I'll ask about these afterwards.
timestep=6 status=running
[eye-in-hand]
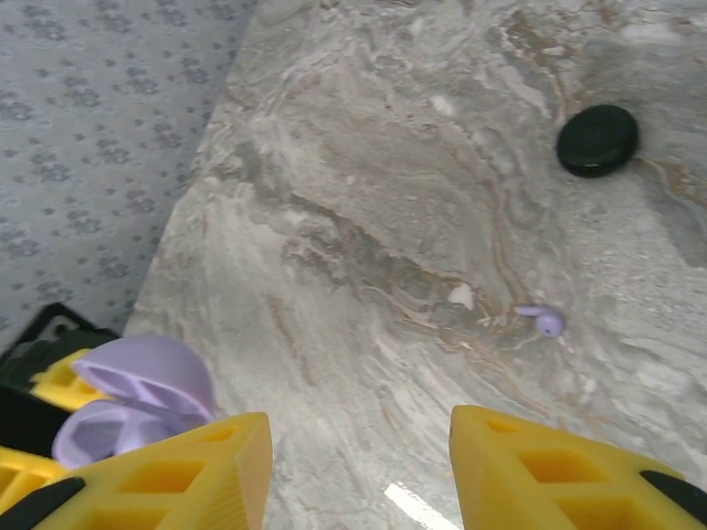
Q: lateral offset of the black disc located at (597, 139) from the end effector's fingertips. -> 15.6 cm to the right.
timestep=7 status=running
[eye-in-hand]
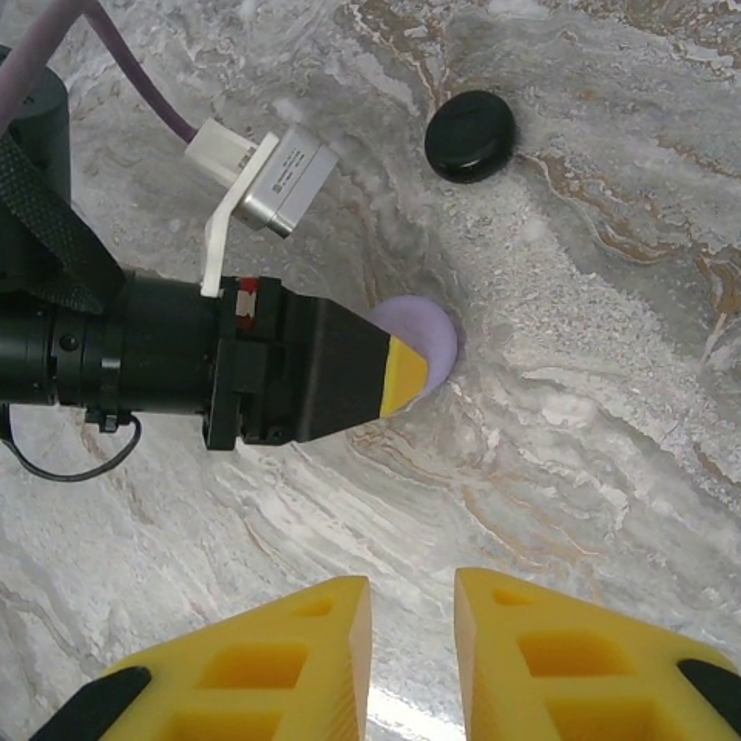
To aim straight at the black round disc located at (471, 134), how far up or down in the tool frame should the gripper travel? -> 5.0 cm up.
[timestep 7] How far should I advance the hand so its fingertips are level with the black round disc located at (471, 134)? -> 26.0 cm.
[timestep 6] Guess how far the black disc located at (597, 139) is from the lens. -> 27.7 cm.
